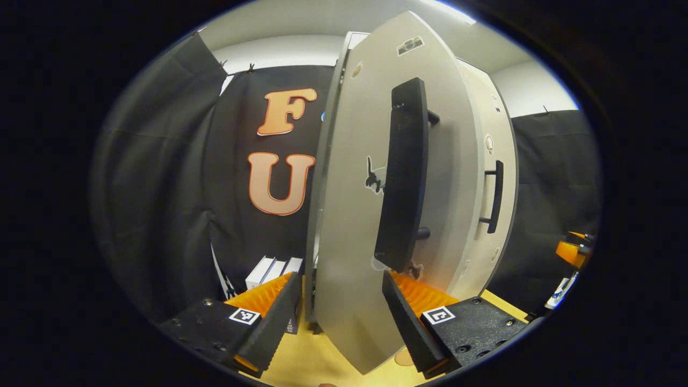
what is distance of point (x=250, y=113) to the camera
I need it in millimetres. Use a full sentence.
The distance from the camera to point (x=250, y=113) is 641 millimetres.

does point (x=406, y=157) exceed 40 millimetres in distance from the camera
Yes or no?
yes

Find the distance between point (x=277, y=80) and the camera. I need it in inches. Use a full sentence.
The distance between the lens and point (x=277, y=80) is 25.5 inches.

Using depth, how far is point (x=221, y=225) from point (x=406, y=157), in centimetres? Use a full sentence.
Between point (x=221, y=225) and point (x=406, y=157), the distance is 80.4 centimetres.

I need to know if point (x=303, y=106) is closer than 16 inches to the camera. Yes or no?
no

